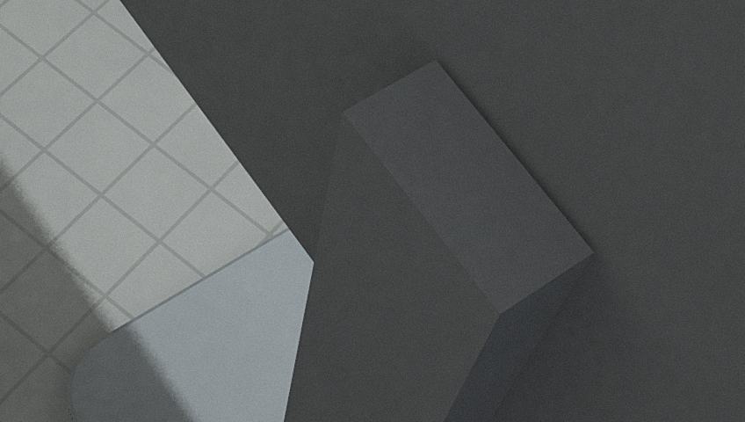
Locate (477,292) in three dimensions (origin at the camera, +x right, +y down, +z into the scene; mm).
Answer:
(21, 17, 280)

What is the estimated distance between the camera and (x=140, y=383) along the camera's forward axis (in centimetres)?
54.0

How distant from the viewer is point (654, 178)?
0.832ft

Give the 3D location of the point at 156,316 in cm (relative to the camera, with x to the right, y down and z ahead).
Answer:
(-8.7, 4.2, 55.4)

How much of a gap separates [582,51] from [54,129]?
0.387 m

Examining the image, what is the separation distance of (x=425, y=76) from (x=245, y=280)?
0.919 ft

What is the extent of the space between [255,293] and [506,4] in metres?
0.314

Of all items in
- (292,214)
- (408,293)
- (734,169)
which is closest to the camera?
(734,169)

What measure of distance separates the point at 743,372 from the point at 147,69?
1.327ft

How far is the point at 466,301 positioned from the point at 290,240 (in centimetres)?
29.4

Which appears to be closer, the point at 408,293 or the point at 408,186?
the point at 408,186

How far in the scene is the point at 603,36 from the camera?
0.244 meters

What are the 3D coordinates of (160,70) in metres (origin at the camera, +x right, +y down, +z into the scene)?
(-0.095, -0.063, 0.616)

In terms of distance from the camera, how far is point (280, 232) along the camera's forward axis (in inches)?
22.76

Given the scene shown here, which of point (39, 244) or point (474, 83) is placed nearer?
point (474, 83)

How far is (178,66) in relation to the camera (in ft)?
1.537

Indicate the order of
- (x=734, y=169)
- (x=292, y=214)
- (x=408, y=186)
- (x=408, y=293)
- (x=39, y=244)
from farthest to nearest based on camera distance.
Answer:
1. (x=39, y=244)
2. (x=292, y=214)
3. (x=408, y=293)
4. (x=408, y=186)
5. (x=734, y=169)

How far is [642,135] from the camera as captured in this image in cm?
25.0

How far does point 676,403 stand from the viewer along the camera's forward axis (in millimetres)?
290

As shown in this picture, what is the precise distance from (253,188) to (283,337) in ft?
0.243

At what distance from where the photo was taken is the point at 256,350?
0.552 meters

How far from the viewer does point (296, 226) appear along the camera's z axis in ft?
1.470
